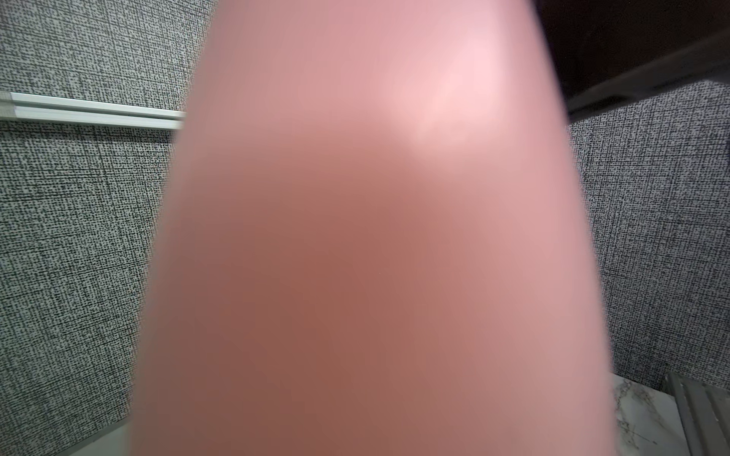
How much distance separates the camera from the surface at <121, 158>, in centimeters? 41.5 cm.
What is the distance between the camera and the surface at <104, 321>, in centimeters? 43.2 cm.
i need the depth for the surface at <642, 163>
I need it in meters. 0.477 m.
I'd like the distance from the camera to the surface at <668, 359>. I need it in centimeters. 49.5 cm.
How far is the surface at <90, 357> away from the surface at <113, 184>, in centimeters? 27.1 cm.
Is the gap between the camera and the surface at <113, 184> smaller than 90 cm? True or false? True.
